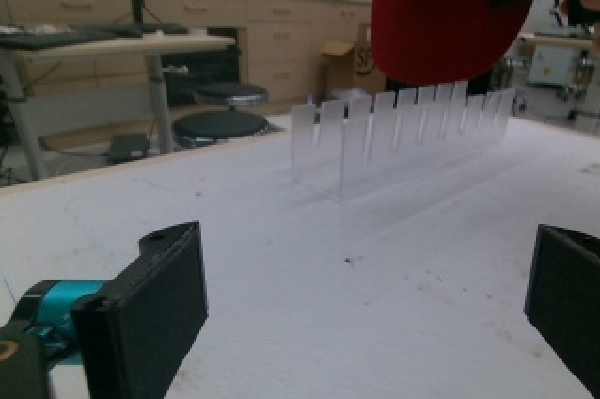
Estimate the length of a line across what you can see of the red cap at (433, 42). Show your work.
True size ~ 12.6 cm
Edges: (371, 42), (512, 42)
Apparent size = 512 - 371 = 141 px
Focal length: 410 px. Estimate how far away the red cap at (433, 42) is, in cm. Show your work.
Distance from the camera = focal length * true size / apparent size = 410 * 12.6 / 141 = 36.6 cm
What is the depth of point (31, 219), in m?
0.298
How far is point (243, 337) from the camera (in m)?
0.200
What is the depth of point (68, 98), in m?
1.521
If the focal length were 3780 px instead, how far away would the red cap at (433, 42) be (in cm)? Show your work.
Distance from the camera = focal length * true size / apparent size = 3780 * 12.6 / 141 = 337.8 cm
